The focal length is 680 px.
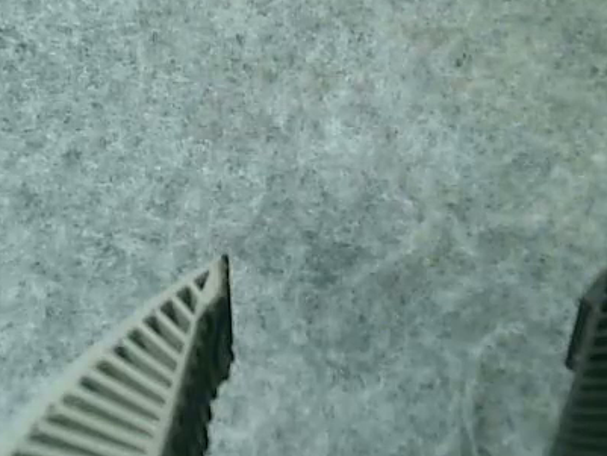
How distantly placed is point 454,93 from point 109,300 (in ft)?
0.335

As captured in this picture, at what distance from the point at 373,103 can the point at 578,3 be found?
6.2 cm

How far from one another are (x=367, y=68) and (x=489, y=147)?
38mm

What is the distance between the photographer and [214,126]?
0.173 metres

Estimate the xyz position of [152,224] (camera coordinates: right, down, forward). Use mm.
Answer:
(-38, -1, 171)

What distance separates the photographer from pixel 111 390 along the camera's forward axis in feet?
0.301

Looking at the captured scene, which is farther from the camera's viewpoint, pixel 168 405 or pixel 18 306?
pixel 18 306

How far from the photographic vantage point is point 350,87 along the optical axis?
0.175m

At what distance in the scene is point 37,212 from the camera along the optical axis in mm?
172

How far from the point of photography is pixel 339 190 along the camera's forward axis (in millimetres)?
173

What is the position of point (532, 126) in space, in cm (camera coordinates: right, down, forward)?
(5.9, -2.6, 17.7)

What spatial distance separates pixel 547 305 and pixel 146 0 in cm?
12.8

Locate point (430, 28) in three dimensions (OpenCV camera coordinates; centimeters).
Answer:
(3.3, -5.2, 17.8)

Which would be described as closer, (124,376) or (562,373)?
(124,376)

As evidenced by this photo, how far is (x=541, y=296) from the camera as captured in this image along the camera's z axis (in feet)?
0.567

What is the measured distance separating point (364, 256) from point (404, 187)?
21 mm

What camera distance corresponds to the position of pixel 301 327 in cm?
17.0

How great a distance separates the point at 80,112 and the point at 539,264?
12.3cm

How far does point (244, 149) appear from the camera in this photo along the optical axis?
0.173 meters

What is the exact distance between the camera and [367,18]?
0.177 m

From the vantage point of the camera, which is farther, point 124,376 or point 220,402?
point 220,402
